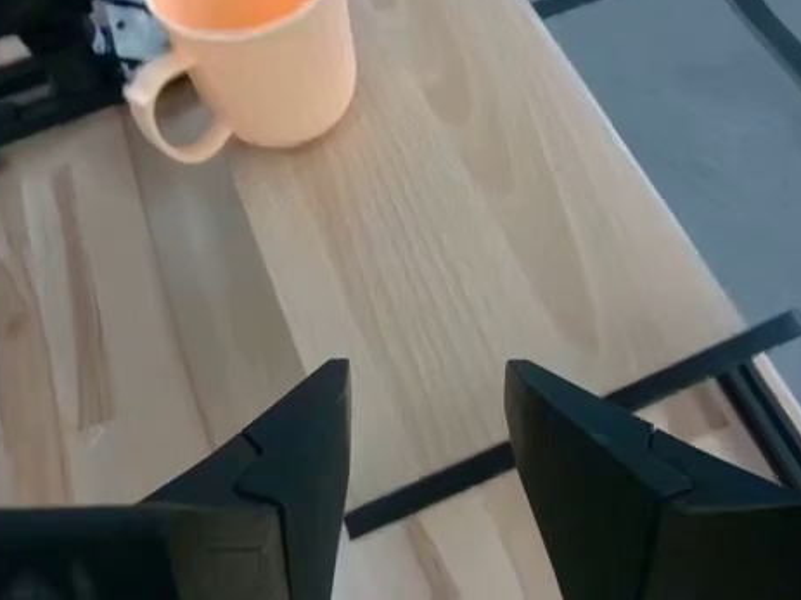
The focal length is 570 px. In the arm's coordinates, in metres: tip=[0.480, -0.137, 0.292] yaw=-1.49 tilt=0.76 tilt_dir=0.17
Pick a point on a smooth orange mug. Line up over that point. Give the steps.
Smooth orange mug: at (255, 52)
Going straight down, the gripper lands at: (442, 462)
Gap right in the picture ~ -0.073 m
Gap up in the picture ~ 0.158 m
Picture right, in the arm's axes = (cos(yaw), sin(yaw)) = (cos(-1.49), sin(-1.49)) = (0.081, -0.997)
Picture up, in the arm's axes = (-sin(yaw), cos(yaw)) = (0.997, 0.081)
Move = gap right * picture right + gap up * picture up = -0.073 * (0.081, -0.997) + 0.158 * (0.997, 0.081) = (0.152, 0.086) m
Target = tip + move = (0.480, -0.137) + (0.152, 0.086) = (0.632, -0.051) m
Length of the move = sqrt(0.152**2 + 0.086**2) = 0.175 m
Lined up already (within 0.02 m)? 0.175 >= 0.02, so no
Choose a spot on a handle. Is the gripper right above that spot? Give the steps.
Handle: at (173, 63)
Going straight down, the gripper lands at: (442, 462)
Gap right in the picture ~ -0.109 m
Gap up in the picture ~ 0.156 m
Picture right, in the arm's axes = (cos(yaw), sin(yaw)) = (cos(-1.49), sin(-1.49)) = (0.081, -0.997)
Picture up, in the arm's axes = (-sin(yaw), cos(yaw)) = (0.997, 0.081)
Move = gap right * picture right + gap up * picture up = -0.109 * (0.081, -0.997) + 0.156 * (0.997, 0.081) = (0.147, 0.121) m
Target = tip + move = (0.480, -0.137) + (0.147, 0.121) = (0.627, -0.016) m
Length of the move = sqrt(0.147**2 + 0.121**2) = 0.190 m
Lined up (within 0.02 m)? 0.190 >= 0.02, so no
